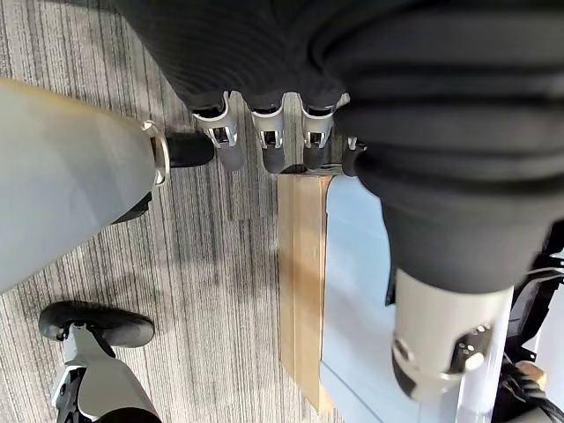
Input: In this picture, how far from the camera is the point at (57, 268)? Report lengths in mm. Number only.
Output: 489
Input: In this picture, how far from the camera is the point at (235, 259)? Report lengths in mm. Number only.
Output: 621
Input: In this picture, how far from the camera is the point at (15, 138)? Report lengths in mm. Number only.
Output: 84
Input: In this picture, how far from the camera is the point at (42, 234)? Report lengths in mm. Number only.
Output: 97
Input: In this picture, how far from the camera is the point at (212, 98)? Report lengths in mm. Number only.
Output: 99
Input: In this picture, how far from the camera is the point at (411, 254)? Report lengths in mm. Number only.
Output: 65
